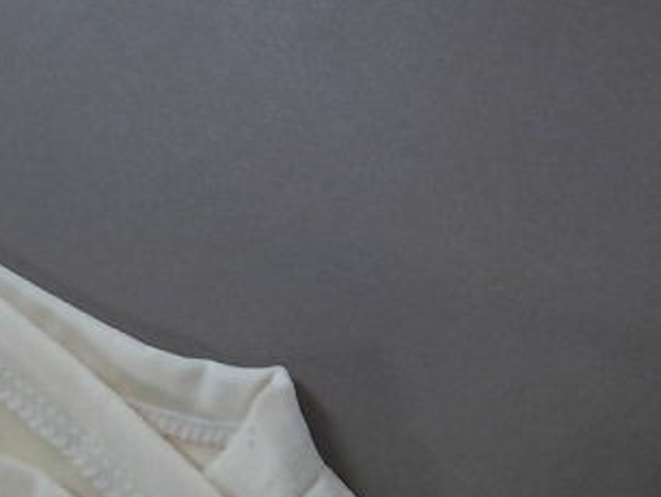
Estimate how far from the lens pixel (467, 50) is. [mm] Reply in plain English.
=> Along the camera's viewing axis, pixel (467, 50) is 195 millimetres out.
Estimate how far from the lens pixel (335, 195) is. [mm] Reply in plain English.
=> Along the camera's viewing axis, pixel (335, 195) is 199 millimetres out.
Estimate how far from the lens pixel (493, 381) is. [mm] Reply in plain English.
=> Along the camera's viewing axis, pixel (493, 381) is 181 millimetres out.
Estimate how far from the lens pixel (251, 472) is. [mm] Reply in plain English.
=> Along the camera's viewing axis, pixel (251, 472) is 188 millimetres out.
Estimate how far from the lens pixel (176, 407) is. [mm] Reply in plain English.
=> Along the camera's viewing axis, pixel (176, 407) is 200 millimetres out.
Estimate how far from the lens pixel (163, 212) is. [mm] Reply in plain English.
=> Along the camera's viewing axis, pixel (163, 212) is 213 millimetres out.
